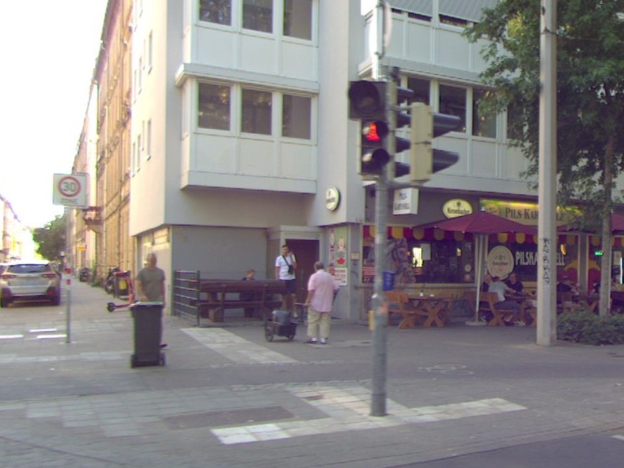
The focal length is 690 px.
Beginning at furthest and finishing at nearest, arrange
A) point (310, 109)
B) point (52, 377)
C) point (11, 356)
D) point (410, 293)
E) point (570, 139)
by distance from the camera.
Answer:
point (310, 109) > point (410, 293) > point (570, 139) > point (11, 356) > point (52, 377)

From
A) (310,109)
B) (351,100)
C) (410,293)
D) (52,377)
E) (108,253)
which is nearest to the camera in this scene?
(351,100)

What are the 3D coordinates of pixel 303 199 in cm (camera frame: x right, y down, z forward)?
(-19, -96, 2068)

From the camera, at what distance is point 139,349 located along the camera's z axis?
35.8 ft

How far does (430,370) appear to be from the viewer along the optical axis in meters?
9.42

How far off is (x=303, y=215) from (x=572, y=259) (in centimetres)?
831

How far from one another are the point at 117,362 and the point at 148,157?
12474 millimetres

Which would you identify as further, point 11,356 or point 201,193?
point 201,193

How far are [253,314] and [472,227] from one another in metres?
5.98

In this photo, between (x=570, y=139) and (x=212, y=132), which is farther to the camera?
(x=212, y=132)

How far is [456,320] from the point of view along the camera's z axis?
17.6 m

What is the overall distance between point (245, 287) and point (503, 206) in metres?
7.74

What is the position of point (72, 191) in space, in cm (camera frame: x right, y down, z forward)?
(-445, -76, 1436)

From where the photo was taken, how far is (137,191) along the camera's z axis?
25.2 m

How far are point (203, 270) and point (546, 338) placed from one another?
10.6 meters

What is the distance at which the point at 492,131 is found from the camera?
18287 millimetres

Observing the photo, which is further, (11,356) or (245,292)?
(245,292)

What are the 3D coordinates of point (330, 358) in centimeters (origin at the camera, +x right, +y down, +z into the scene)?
(29, 185, 1075)

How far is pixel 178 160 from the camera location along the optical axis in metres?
20.0

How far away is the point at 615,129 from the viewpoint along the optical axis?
50.5 ft

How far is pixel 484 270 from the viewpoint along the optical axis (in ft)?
60.7

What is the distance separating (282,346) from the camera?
12483 millimetres

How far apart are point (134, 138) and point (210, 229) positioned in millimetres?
7884
